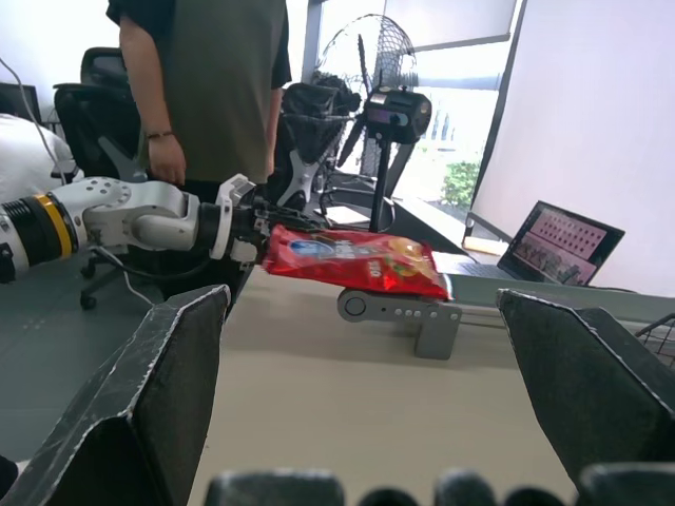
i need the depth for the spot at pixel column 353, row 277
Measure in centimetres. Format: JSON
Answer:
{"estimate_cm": 44.1}
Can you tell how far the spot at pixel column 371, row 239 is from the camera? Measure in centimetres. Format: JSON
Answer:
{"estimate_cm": 51.1}
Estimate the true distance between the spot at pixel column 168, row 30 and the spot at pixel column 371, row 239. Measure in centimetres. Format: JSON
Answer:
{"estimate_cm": 76.6}
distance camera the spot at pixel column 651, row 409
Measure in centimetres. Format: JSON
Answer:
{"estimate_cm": 6.1}
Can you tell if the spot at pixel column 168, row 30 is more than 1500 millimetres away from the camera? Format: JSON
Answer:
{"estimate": false}
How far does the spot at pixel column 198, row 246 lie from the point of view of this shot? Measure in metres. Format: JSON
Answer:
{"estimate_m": 0.439}
